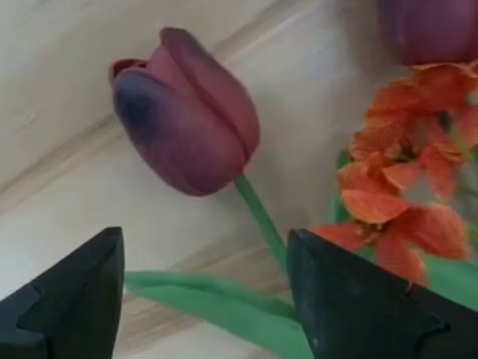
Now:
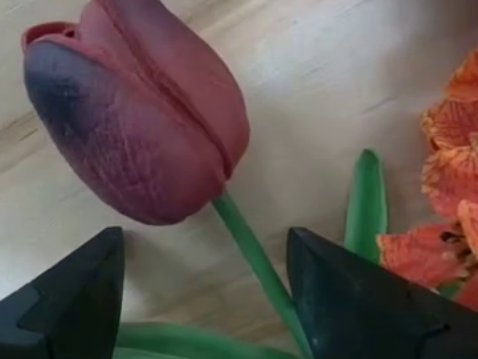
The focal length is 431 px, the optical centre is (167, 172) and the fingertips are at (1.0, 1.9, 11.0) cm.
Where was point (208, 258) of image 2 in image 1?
[229, 224]
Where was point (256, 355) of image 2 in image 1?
[263, 303]
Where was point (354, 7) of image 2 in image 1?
[305, 59]
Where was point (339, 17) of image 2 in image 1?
[296, 67]
